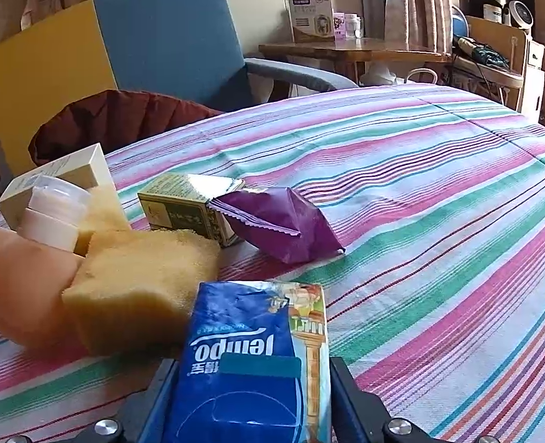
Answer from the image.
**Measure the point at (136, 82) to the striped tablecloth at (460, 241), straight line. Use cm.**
86.9

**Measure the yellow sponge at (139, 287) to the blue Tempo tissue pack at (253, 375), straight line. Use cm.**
6.3

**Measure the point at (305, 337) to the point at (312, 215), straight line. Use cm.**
6.9

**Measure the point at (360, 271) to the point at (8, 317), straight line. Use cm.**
19.1

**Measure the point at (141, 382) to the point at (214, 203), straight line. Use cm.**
9.7

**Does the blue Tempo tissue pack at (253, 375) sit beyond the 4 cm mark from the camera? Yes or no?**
yes

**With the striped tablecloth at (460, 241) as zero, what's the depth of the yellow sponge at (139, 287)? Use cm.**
-4.9

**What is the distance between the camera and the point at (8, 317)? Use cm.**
11.8

